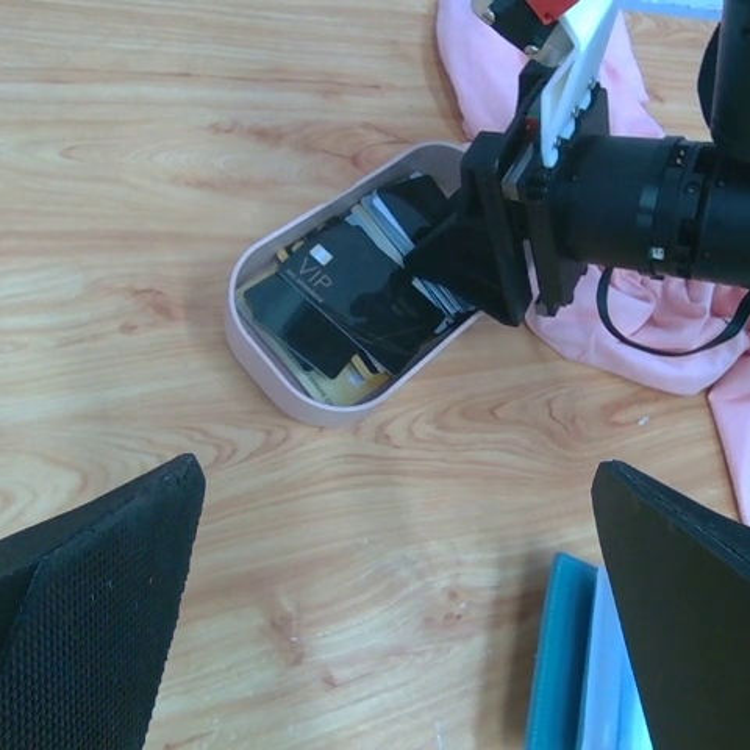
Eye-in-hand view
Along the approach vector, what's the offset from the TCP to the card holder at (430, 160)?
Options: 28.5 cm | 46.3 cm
28.5 cm

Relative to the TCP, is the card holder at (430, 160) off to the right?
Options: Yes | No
Yes

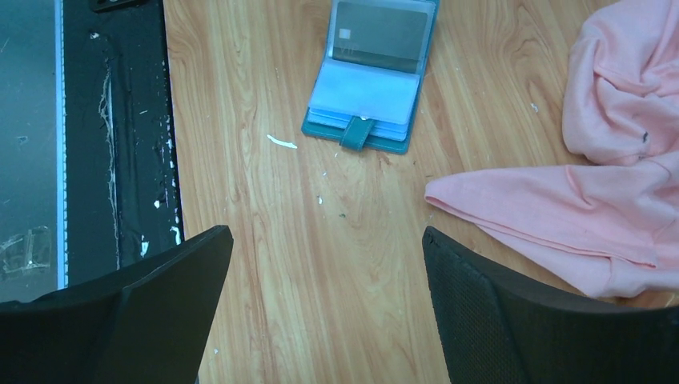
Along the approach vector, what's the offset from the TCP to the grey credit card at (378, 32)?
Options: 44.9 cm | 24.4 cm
24.4 cm

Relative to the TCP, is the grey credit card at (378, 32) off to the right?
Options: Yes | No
Yes

